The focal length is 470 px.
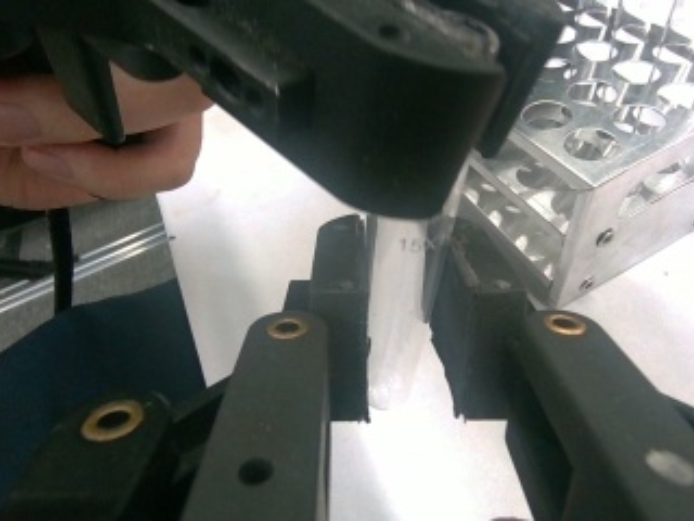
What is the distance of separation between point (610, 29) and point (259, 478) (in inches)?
9.74

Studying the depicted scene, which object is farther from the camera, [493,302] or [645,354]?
[645,354]

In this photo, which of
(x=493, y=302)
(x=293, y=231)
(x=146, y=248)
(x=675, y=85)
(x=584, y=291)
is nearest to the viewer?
(x=493, y=302)

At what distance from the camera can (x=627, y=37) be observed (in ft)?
0.68

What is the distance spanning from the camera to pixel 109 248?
123.3cm

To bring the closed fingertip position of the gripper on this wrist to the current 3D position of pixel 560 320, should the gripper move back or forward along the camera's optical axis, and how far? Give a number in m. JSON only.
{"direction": "back", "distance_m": 0.038}

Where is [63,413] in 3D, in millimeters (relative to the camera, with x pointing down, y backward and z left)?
(87, -274, 162)

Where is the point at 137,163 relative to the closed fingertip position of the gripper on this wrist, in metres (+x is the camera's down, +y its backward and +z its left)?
(-0.036, -0.032, 0.076)

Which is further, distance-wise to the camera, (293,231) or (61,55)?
(293,231)

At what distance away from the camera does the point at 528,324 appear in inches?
2.86

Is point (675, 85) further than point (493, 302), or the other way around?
point (675, 85)

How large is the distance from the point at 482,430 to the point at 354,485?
0.177 feet

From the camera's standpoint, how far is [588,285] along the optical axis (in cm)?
20.8

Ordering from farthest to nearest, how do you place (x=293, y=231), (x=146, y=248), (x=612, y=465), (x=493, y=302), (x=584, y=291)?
(x=146, y=248), (x=293, y=231), (x=584, y=291), (x=493, y=302), (x=612, y=465)

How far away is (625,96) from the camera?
18.1 cm

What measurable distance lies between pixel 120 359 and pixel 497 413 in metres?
0.27

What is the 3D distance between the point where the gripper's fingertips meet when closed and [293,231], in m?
0.17

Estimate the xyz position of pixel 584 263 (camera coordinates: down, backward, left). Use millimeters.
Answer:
(1, -192, -99)

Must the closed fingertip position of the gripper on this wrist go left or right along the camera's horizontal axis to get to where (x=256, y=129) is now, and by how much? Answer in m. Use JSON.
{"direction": "left", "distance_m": 0.025}

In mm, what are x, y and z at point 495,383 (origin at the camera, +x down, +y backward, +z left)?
(21, -81, -26)

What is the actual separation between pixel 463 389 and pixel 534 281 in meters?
0.15

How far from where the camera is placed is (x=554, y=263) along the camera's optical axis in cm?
19.7

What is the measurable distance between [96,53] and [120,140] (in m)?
0.02

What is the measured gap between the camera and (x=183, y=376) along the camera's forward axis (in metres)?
0.29

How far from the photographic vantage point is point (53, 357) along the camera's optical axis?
0.978 ft

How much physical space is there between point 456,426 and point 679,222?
0.454 feet

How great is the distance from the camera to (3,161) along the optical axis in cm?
15.3
